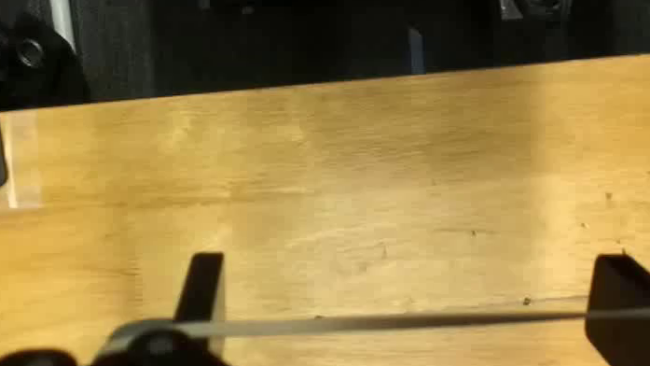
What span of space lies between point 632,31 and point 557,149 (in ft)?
3.299

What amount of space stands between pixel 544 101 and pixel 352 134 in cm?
11.7

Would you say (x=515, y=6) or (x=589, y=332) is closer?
(x=589, y=332)

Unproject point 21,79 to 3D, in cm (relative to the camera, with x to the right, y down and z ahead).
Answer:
(-53.8, -18.3, 118.1)

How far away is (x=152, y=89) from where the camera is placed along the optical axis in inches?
50.33

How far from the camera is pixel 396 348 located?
432 mm

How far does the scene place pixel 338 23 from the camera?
1275mm

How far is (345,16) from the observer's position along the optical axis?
4.180 feet

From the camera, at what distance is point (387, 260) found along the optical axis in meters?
0.426

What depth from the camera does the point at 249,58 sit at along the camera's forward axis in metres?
1.278

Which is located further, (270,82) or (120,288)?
(270,82)

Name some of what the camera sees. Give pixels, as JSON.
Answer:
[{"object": "pale rubber band", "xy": [380, 323]}]

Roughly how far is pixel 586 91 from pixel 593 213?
7.5 centimetres

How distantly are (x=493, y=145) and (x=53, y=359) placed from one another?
1.151 ft

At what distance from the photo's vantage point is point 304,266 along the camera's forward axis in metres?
0.423

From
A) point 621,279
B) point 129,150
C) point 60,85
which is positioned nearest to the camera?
point 621,279

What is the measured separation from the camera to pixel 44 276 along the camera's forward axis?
1.356 ft

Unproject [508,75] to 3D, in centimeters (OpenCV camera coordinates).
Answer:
(11.0, -6.5, 42.0)
